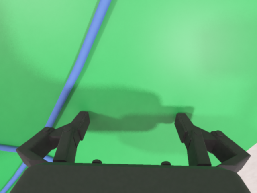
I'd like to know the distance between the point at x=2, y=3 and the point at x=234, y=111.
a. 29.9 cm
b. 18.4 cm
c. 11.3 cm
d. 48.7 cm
b. 18.4 cm
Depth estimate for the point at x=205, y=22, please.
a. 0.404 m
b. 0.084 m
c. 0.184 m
b. 0.084 m
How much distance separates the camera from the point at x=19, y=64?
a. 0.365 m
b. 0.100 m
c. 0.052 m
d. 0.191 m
b. 0.100 m
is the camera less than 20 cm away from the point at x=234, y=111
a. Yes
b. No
a. Yes
